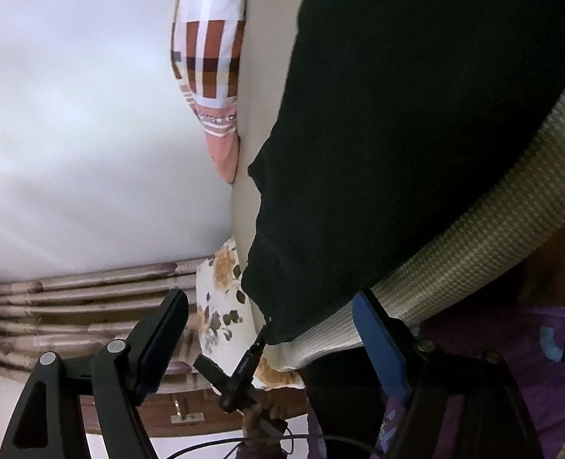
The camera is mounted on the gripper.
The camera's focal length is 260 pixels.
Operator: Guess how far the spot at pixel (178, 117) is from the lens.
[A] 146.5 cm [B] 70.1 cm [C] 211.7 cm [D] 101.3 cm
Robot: B
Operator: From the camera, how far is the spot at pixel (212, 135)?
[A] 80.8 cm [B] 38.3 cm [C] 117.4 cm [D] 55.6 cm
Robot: D
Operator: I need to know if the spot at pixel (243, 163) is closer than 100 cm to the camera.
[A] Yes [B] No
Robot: A
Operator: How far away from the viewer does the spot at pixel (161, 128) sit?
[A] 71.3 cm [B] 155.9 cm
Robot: A
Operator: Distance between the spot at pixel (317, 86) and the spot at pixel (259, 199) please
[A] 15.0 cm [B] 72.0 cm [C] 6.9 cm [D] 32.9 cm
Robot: D
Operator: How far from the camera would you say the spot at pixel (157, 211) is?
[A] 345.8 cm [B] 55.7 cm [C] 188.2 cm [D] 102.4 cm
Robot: D
